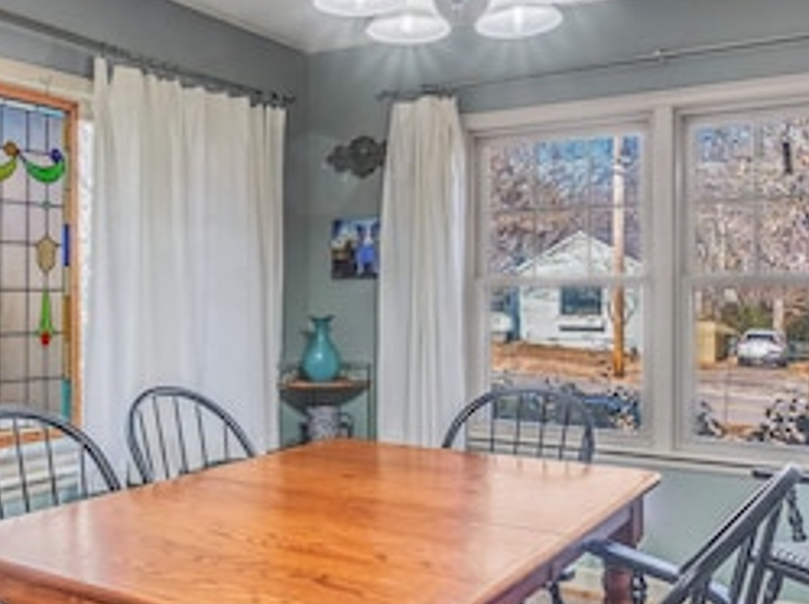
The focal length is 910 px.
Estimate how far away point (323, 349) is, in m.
4.277
